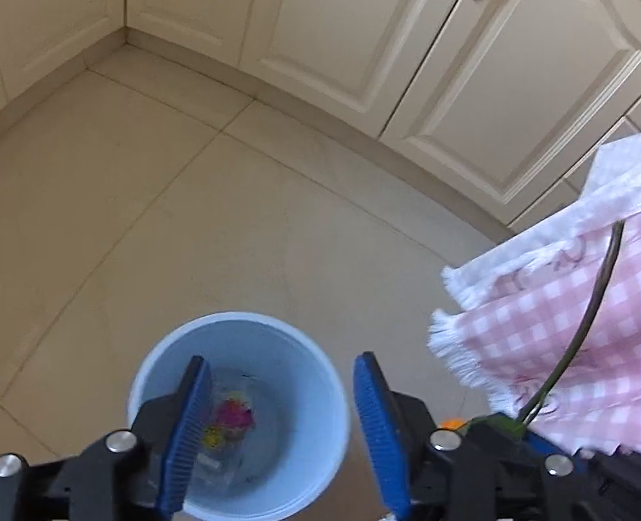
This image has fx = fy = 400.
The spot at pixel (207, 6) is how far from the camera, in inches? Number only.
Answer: 31.9
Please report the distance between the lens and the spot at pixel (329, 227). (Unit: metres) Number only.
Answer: 0.889
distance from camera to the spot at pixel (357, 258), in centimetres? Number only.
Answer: 87.2
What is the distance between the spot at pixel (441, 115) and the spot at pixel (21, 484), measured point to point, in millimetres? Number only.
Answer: 921
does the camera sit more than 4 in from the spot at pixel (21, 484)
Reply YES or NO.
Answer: NO
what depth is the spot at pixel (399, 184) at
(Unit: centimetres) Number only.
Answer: 102.8
